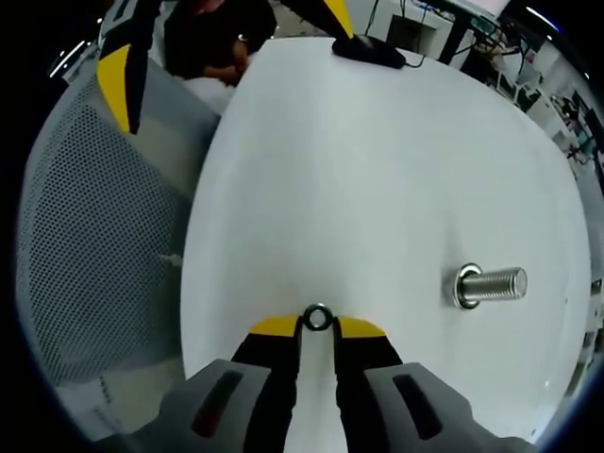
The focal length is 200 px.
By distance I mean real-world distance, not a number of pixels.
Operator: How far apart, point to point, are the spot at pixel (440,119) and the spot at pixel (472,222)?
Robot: About 0.128 m.
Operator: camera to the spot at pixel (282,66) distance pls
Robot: About 0.198 m.
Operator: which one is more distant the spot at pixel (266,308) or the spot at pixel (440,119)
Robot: The spot at pixel (440,119).
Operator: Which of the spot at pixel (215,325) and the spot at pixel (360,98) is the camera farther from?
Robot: The spot at pixel (360,98).
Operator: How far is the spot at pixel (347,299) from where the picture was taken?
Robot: About 0.125 m.
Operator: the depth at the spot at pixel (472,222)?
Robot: About 0.138 m.
